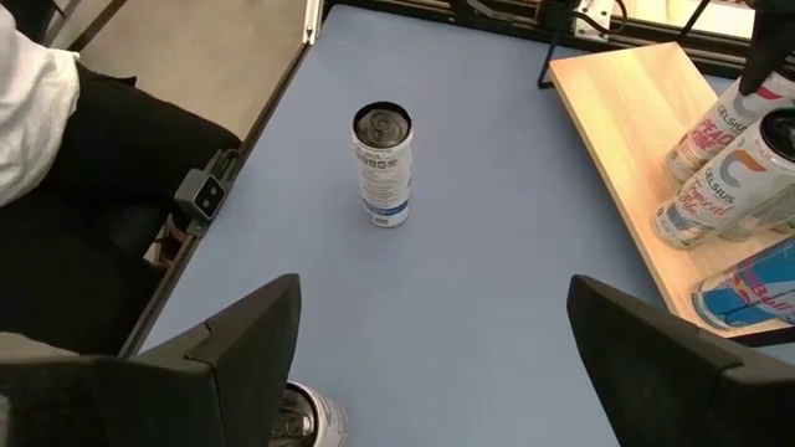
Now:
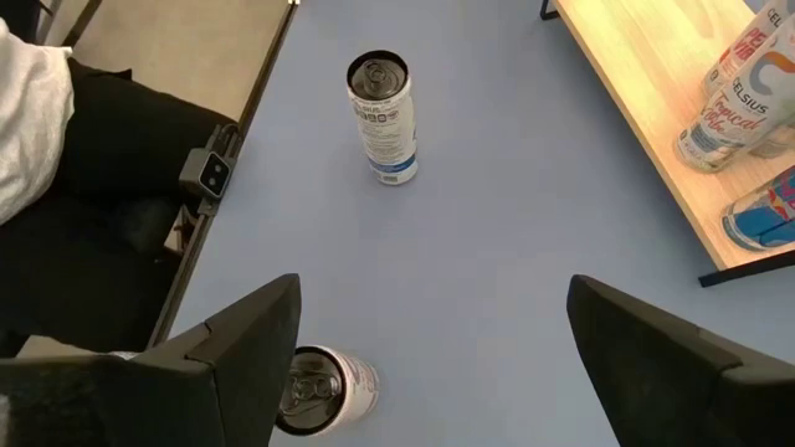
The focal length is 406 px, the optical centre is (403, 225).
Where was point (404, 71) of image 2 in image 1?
[408, 124]
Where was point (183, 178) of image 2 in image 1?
[178, 196]
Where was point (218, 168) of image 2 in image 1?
[213, 190]
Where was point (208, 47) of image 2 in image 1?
[214, 68]
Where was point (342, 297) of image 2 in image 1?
[320, 333]
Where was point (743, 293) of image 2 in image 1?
hidden
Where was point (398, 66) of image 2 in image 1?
[402, 119]
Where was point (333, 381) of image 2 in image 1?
[306, 421]
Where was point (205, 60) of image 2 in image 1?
[210, 79]
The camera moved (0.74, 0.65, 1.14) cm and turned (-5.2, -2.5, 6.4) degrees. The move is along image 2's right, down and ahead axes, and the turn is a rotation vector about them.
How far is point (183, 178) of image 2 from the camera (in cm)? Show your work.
Match in image 1: (178, 196)
Lens distortion: small
Corrected for the turn = (178, 196) rotated by (5.2, 2.5, -6.4) degrees = (195, 184)
Disparity in x = 195 − 183 = 12 px
Pixels from centre = 195 − 403 = -208 px
Depth = (focal length × move right − pixels from centre × move ahead) ÷ disparity = (406 × 0.74 − (-208) × 1.14) ÷ 12 = (300.44 − (-237.12)) ÷ 12 = 537.56 ÷ 12 = 44.8 cm
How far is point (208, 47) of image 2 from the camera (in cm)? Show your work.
Match in image 1: (214, 68)
Lens distortion: small
Corrected for the turn = (214, 68) rotated by (5.2, 2.5, -6.4) degrees = (210, 50)
Disparity in y = 50 − 47 = 3 px, too small to triangulate
Estimated depth ≈ 172.4 cm
